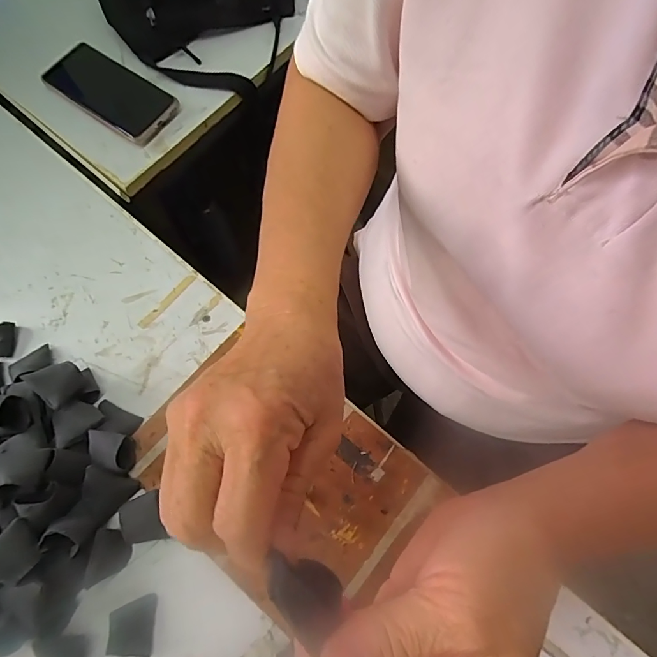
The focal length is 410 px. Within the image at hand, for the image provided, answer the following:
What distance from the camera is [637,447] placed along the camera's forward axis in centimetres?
22.8

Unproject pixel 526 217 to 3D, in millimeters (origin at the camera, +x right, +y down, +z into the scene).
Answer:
(97, -54, 203)

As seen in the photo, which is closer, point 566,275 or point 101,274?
point 566,275

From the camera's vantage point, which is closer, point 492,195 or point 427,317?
point 492,195

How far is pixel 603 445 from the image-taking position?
0.784 feet

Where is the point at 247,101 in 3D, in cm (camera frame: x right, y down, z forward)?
(-10.5, -29.2, 53.2)

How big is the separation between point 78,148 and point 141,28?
158mm

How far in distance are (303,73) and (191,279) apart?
237 millimetres

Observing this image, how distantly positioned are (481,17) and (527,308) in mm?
142

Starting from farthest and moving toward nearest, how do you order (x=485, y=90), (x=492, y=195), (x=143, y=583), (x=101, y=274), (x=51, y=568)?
1. (x=101, y=274)
2. (x=143, y=583)
3. (x=51, y=568)
4. (x=492, y=195)
5. (x=485, y=90)

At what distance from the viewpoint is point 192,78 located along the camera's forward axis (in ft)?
1.662

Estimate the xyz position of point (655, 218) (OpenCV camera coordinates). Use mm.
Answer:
(131, -44, 168)

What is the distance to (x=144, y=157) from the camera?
0.474m

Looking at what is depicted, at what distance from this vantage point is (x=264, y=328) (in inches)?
7.41

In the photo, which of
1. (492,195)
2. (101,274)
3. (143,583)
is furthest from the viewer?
(101,274)

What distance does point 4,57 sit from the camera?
0.493 metres

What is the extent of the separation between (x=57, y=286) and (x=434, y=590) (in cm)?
45.4

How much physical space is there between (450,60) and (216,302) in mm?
303

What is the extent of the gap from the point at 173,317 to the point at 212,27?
0.376 meters

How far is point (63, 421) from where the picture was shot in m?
0.350

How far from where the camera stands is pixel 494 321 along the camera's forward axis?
0.864 ft

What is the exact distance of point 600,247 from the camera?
0.187 m

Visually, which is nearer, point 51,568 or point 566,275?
point 566,275
